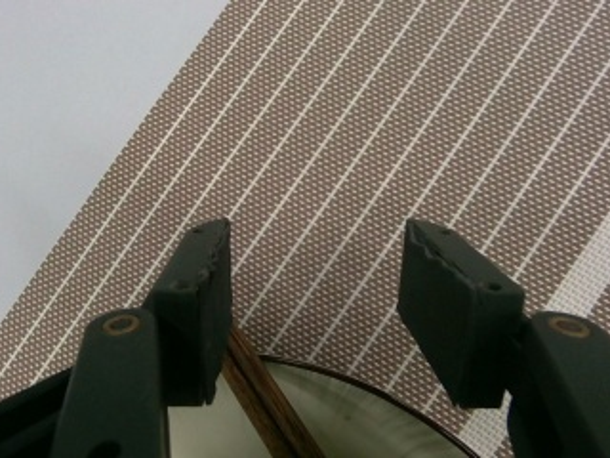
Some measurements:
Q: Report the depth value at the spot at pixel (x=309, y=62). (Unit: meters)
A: 0.152 m
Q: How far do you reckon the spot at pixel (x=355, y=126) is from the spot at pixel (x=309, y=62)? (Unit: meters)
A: 0.030 m
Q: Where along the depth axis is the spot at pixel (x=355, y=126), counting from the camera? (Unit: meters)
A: 0.147 m
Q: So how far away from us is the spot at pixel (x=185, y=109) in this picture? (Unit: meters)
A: 0.154 m
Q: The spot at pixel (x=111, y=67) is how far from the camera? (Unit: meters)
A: 0.159 m
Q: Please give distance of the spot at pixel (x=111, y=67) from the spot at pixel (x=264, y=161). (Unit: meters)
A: 0.074 m
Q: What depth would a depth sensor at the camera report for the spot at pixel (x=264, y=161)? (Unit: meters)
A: 0.148 m
